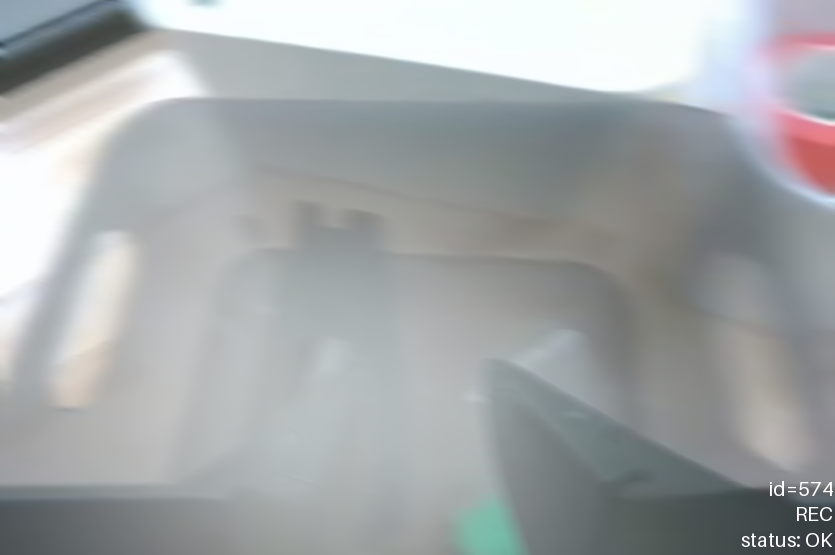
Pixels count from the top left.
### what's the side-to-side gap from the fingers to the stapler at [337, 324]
left: 2.8 cm

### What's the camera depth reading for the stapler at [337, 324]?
21.3 cm

